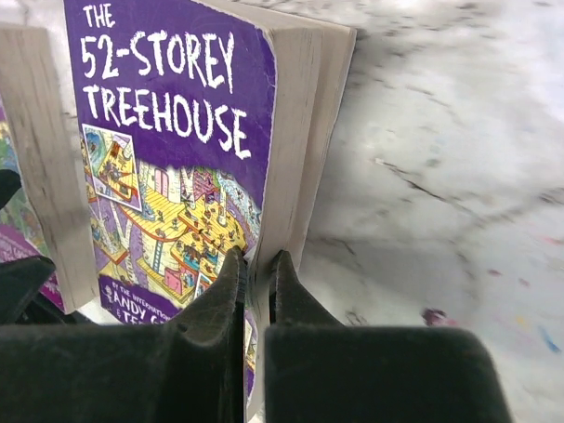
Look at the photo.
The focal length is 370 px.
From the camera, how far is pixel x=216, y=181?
About 13.6 centimetres.
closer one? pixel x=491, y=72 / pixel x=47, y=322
Pixel x=491, y=72.
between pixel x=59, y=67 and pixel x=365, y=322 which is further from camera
Pixel x=59, y=67.
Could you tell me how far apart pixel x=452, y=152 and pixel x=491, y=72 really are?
About 2.5 centimetres.
